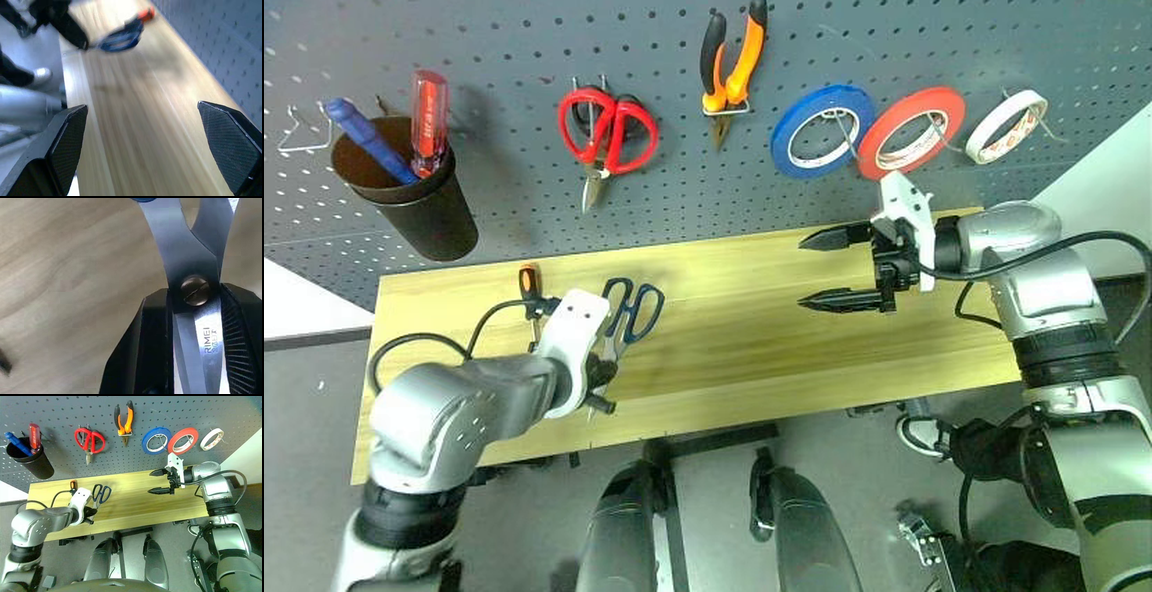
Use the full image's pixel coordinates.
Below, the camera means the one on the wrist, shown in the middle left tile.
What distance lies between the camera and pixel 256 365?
6.2 cm

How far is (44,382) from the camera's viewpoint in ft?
0.531

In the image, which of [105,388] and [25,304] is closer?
[105,388]

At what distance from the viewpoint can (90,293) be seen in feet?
0.507

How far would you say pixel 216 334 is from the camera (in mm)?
104

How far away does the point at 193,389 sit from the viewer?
11.8 cm

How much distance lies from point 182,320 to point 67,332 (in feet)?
0.245

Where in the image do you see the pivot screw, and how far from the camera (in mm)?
(195, 291), 97 mm

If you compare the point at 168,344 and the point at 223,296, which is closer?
the point at 168,344

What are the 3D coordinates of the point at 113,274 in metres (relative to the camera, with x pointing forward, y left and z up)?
(0.153, 0.009, 0.011)

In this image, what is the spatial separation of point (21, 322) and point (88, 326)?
3.3cm

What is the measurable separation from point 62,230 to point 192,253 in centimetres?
8.1

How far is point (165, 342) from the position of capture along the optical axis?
71mm

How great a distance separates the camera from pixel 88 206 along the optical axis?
0.149 metres

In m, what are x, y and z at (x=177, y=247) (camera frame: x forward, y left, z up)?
(0.091, -0.015, 0.015)

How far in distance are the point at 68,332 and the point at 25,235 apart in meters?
0.053

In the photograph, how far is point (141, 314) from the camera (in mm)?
79
